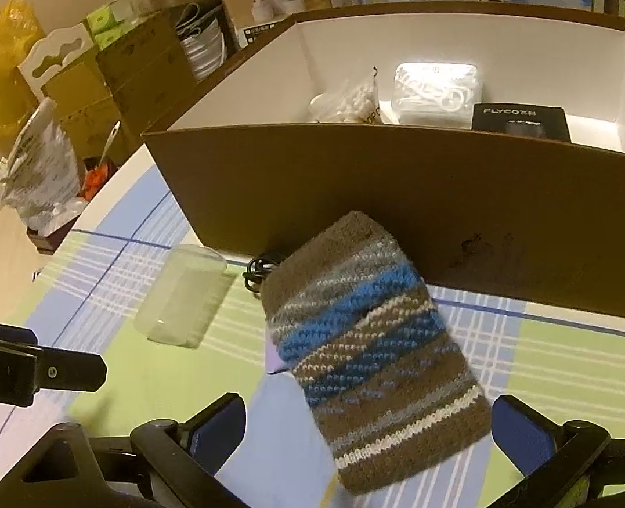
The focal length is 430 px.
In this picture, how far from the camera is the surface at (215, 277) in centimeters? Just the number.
34.0

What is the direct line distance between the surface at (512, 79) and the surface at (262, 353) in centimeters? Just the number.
34.0

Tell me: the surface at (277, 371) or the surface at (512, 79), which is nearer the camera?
surface at (277, 371)

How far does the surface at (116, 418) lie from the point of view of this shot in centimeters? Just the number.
27.0

